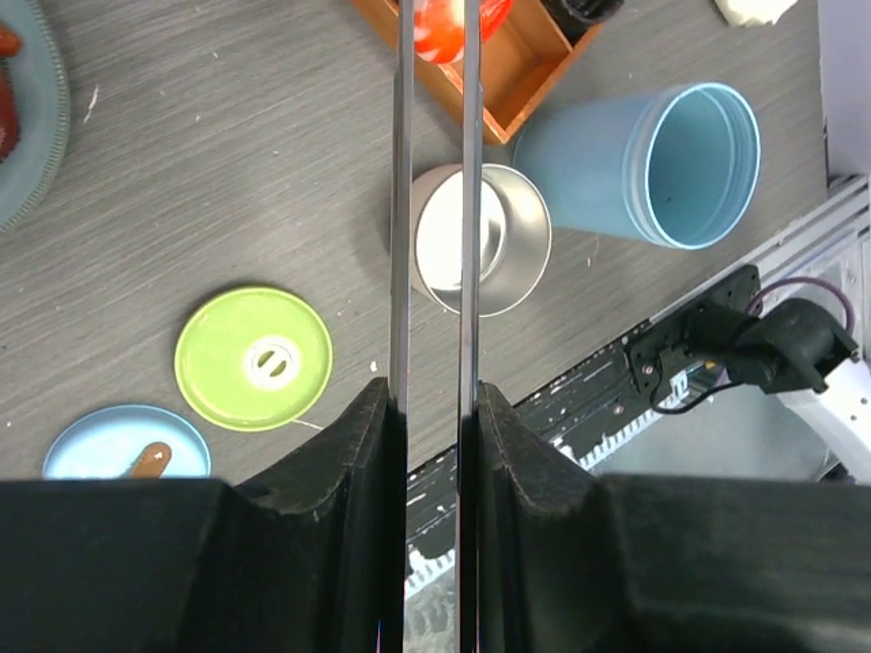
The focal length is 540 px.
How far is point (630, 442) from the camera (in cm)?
61.8
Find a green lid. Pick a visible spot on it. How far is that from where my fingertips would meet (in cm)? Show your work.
Where the fingertips would meet: at (428, 389), depth ≈ 14.9 cm
Green lid: at (255, 347), depth ≈ 40.4 cm
Ahead = object depth − fingertip depth = 40.4 − 14.9 = 25.5 cm
Right of the fingertips ≈ -13.5 cm
Down from the fingertips ≈ -0.3 cm
Total distance = √(ahead² + right² + down²) = √(25.5² + (-13.5)² + (-0.3)²) = 28.9 cm
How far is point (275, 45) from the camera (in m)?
0.364
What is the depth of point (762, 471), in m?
0.750
